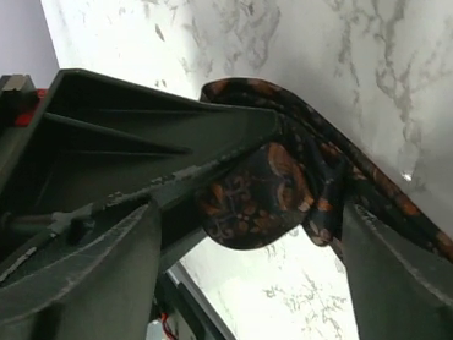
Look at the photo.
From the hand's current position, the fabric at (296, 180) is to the right.
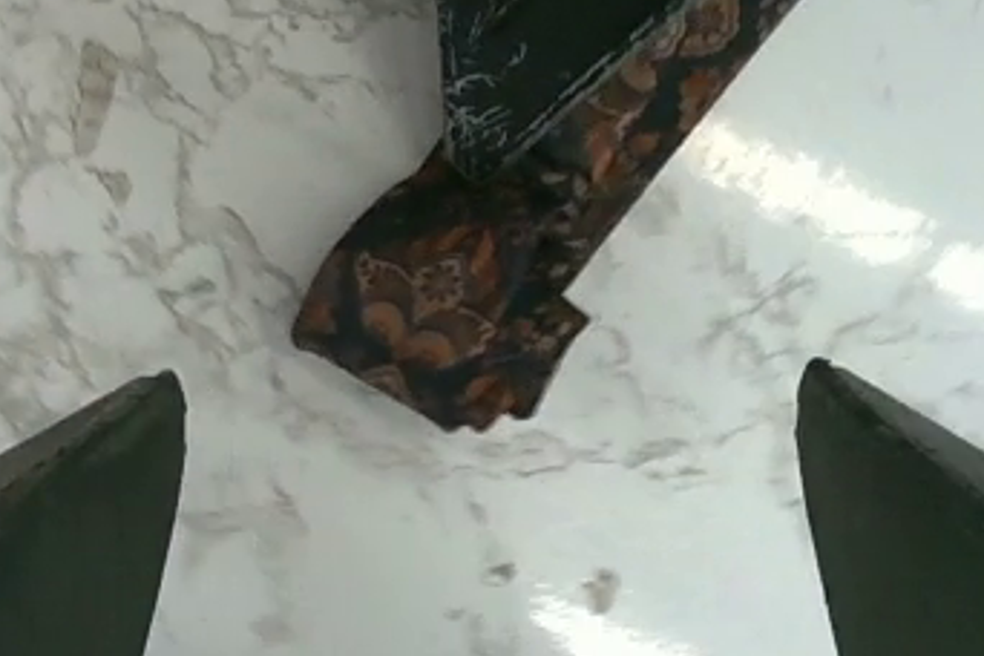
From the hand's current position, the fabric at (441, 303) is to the left.
